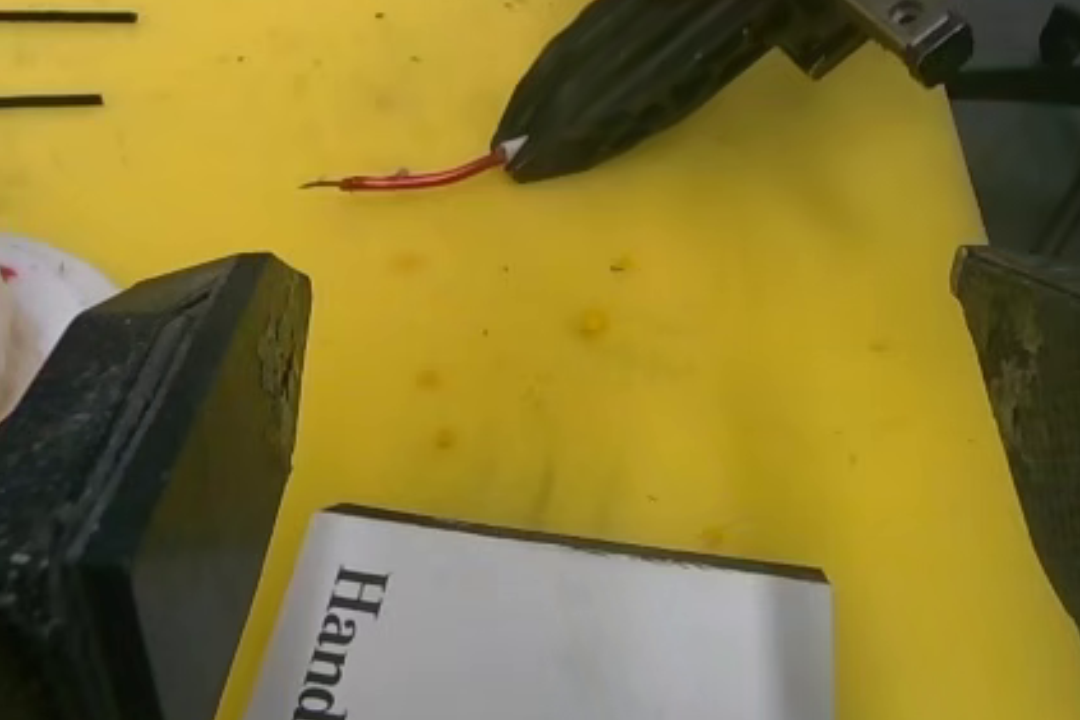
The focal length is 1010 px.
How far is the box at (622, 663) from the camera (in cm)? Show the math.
Physical span: about 8.6 cm
Edges: (264, 663), (831, 663)
Apparent span = 831 - 264 = 567 px
Distance = focal length * physical span / apparent span = 1010 * 8.6 / 567 = 15.3 cm
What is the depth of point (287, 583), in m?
0.173
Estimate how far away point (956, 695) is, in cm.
15.9
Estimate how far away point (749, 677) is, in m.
0.152
